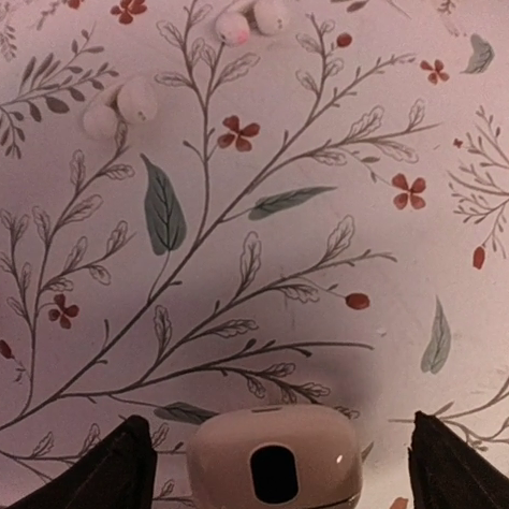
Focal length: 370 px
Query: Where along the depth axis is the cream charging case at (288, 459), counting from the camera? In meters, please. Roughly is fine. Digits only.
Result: 0.09
